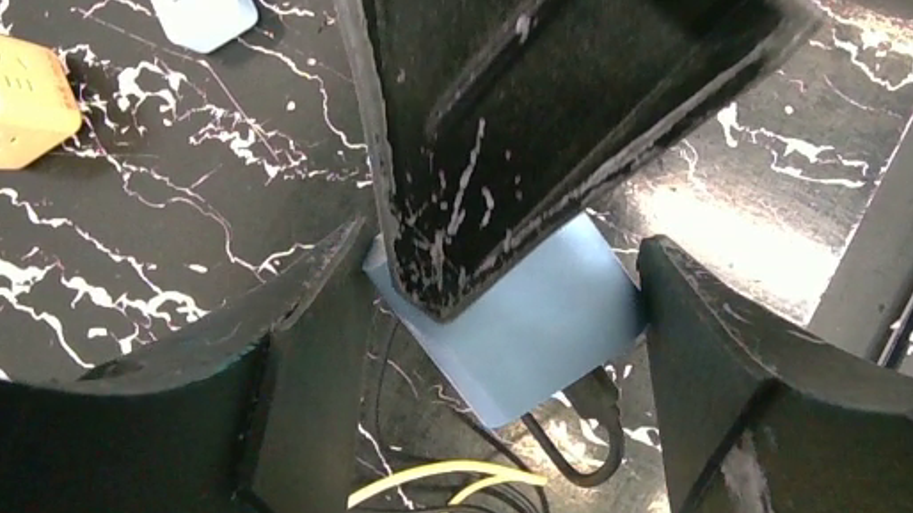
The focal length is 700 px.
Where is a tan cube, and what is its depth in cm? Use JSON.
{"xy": [15, 103], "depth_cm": 35.2}
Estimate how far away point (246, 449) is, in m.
0.07
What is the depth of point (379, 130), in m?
0.11
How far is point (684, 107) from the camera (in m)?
0.09
